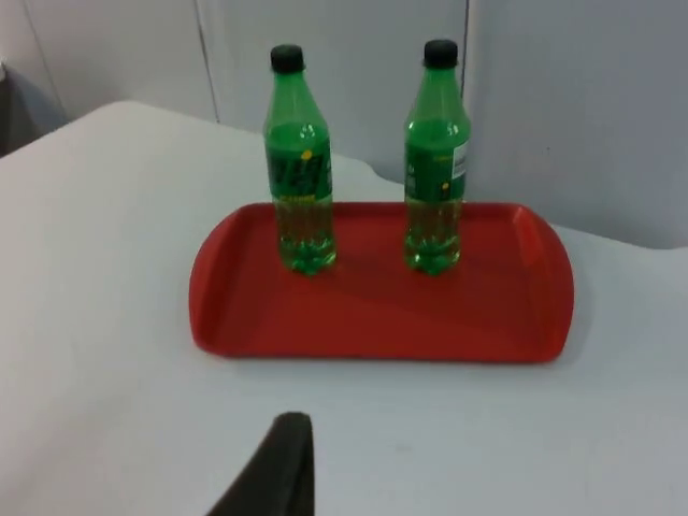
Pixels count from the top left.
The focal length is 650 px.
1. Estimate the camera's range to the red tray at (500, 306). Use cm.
65.7 centimeters.
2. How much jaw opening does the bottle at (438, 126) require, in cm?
5.7 centimeters.
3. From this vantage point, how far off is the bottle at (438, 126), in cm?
59.6 centimeters.
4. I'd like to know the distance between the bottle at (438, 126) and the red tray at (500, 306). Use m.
0.192 meters.
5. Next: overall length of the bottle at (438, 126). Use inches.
9.4 inches.
